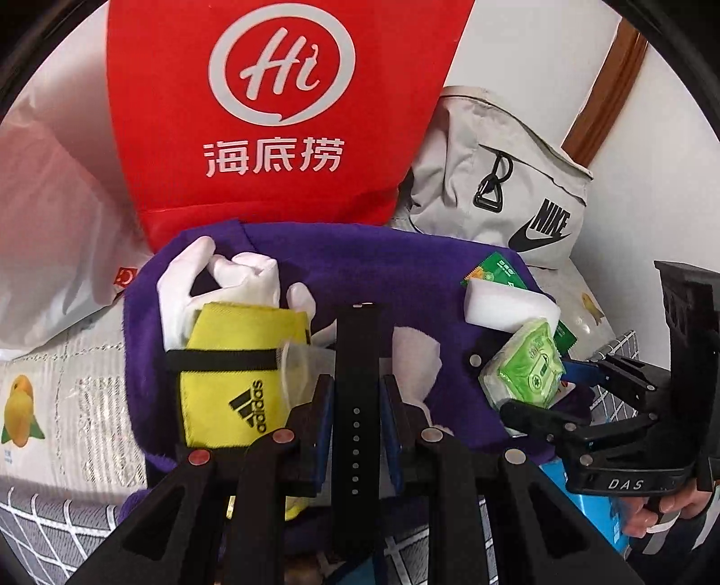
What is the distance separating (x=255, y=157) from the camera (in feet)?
0.509

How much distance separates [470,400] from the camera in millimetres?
192

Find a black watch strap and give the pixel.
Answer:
[357,360]

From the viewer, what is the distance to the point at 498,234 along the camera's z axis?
25.9cm

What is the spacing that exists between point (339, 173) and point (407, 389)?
0.158 metres

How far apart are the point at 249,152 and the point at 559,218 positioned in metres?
0.347

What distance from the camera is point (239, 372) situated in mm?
120

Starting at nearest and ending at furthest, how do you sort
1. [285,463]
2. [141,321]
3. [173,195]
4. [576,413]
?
[285,463] → [141,321] → [173,195] → [576,413]

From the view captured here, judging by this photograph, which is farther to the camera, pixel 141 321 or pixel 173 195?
pixel 173 195

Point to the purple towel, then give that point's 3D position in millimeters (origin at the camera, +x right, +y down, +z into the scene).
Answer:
(383, 266), at (24, -40, 236)

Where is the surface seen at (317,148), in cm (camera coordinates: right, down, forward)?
(-2.6, -11.2, 16.4)

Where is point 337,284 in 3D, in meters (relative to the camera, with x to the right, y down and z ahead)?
(-0.014, -0.022, 0.218)

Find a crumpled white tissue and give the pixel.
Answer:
[416,360]

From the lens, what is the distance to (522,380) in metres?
0.142

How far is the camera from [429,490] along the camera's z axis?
66 millimetres

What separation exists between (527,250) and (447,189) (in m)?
0.131

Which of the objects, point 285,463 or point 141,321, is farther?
point 141,321

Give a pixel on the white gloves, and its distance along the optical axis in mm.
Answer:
(243,279), 145 mm

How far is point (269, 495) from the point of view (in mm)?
54

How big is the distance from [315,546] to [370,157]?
0.792 feet

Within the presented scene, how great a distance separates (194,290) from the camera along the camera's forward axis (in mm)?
139
